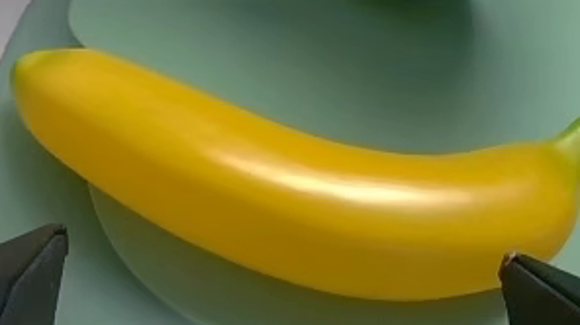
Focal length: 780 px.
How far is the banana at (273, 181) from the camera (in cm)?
20.3
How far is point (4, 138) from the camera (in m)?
0.226
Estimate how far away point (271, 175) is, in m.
0.188
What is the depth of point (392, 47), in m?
0.255
